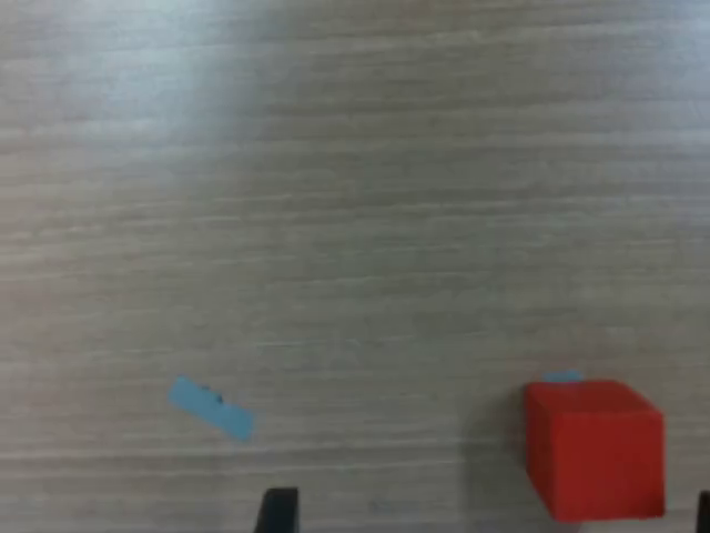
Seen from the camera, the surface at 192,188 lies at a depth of 0.174 m.
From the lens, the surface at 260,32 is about 0.170 m away.
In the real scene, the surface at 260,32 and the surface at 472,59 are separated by 0.053 m, point to point.
